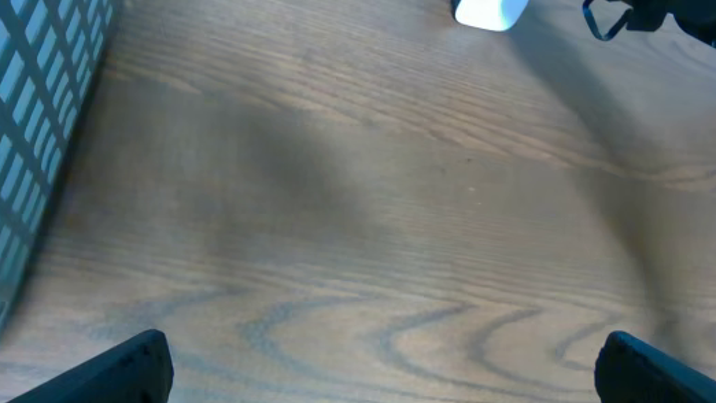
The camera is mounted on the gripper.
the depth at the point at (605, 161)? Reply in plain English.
The camera is 570 millimetres from the point at (605, 161).
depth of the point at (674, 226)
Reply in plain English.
Close to 570 millimetres.
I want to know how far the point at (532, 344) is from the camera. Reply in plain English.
I'd estimate 448 millimetres.
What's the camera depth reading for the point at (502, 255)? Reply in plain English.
The depth is 472 millimetres.
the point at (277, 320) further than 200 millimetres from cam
yes
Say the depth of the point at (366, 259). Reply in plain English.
I'd estimate 425 millimetres.
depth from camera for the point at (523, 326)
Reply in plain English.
I'd say 451 millimetres.
